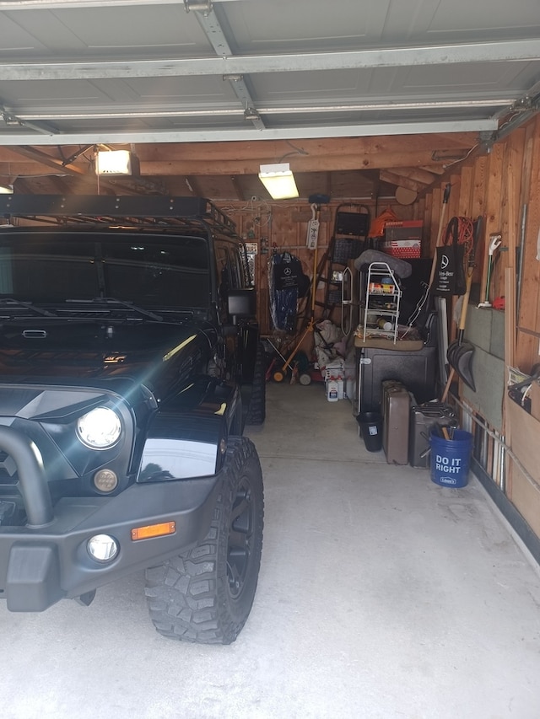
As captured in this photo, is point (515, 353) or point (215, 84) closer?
point (215, 84)

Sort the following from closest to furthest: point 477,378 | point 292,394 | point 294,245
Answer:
point 477,378 → point 292,394 → point 294,245

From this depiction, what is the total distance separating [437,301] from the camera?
4.98 metres

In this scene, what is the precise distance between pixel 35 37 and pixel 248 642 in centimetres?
263

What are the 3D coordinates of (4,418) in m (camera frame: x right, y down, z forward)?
(-0.85, 0.19, 1.64)

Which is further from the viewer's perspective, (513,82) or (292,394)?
(292,394)

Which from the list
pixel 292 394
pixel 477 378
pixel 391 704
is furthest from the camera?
pixel 292 394

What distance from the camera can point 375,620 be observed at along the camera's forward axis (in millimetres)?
2307

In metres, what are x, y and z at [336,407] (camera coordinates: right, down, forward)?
(0.78, 0.57, 6.02)

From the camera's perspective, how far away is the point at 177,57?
2.21 meters

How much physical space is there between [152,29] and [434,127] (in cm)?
184

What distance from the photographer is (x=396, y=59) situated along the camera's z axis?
208 cm

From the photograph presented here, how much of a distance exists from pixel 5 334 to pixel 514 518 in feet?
9.81

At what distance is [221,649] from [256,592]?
0.40 m

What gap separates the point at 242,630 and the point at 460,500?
1.97m

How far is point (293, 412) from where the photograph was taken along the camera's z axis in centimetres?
575

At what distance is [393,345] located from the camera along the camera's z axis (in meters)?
4.85

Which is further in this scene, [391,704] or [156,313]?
[156,313]

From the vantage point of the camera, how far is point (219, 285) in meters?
3.03

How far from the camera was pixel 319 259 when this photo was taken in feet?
26.0

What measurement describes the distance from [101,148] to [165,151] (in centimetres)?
58

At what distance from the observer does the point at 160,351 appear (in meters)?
2.19

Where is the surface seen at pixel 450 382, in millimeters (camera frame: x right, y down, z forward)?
(1588, 200, 4480)
